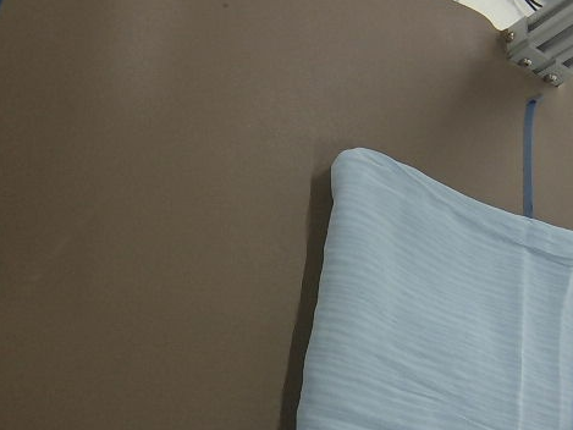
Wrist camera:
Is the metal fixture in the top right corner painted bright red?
No, it is silver-grey.
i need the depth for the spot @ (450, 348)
around 36.8 cm
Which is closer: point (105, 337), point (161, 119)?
point (105, 337)
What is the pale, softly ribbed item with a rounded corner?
It is a piece of folded fabric.
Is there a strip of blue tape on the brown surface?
Yes, a strip of blue tape is visible on the surface.
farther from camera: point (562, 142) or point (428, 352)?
point (562, 142)
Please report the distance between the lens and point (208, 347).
around 29.5 cm
